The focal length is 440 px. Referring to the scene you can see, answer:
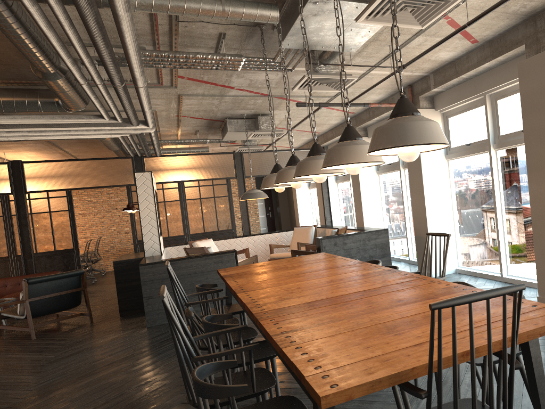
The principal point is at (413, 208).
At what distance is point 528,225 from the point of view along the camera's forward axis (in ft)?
18.9

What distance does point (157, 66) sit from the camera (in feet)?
14.5

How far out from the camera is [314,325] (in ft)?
6.99

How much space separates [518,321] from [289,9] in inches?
132

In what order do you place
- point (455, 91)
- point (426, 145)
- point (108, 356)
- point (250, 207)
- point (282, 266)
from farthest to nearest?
point (250, 207), point (455, 91), point (108, 356), point (282, 266), point (426, 145)

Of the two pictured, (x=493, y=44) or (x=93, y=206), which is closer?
(x=493, y=44)

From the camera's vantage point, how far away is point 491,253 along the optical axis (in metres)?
6.52

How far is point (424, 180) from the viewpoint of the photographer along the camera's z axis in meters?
6.99

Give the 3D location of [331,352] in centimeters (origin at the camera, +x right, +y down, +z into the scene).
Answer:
(-31, 56, 171)

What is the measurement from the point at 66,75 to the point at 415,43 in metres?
3.51

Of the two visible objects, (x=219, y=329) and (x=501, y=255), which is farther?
(x=501, y=255)

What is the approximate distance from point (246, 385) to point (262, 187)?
2.68m

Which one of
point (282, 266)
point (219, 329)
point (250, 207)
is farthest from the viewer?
point (250, 207)

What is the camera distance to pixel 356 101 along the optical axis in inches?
312

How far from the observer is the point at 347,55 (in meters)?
5.35

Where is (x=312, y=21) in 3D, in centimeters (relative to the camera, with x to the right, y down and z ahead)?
(-83, -154, 364)

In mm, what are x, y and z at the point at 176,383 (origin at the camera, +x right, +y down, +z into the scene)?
(-1955, 1450, 3677)

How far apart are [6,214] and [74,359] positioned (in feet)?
21.8

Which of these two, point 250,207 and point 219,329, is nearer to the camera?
point 219,329

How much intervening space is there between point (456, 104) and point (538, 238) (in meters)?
2.76

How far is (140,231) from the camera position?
10162mm

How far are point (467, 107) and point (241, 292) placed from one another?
455cm

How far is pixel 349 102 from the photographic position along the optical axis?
6.39 metres
